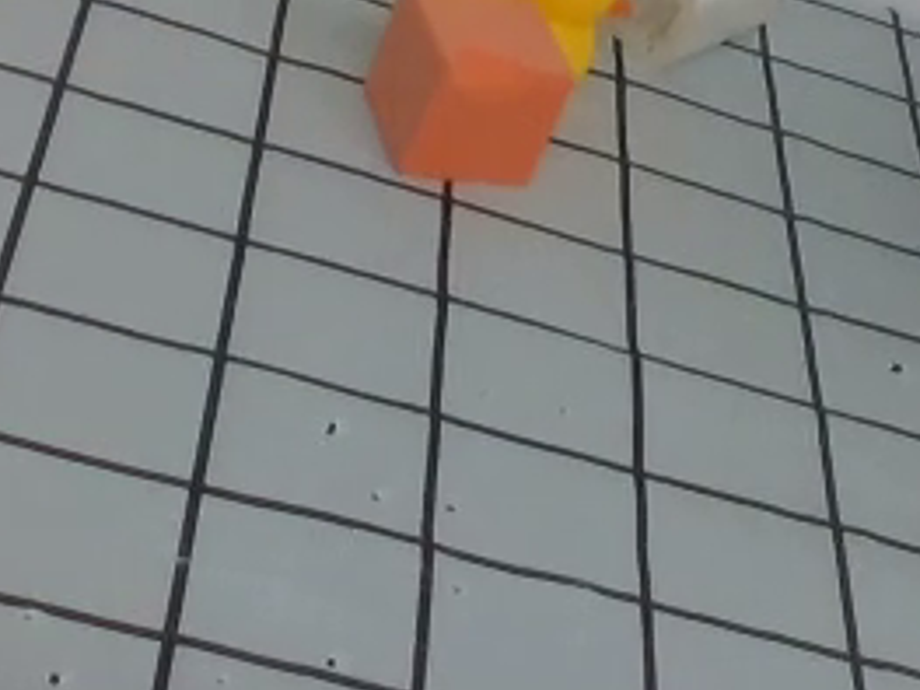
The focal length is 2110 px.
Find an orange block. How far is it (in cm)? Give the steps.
Position in the image: (466, 78)
Edges: (373, 69), (563, 99)
Size in the image = √((563 - 373)² + (99 - 69)²) = 192 px
Actual size ≈ 5.2 cm
Distance from the camera = focal length × actual size / size in the image = 2110 × 5.2 / 192 = 57.1 cm
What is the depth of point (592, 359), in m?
0.514
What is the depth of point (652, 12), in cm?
62.9
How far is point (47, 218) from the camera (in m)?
0.480
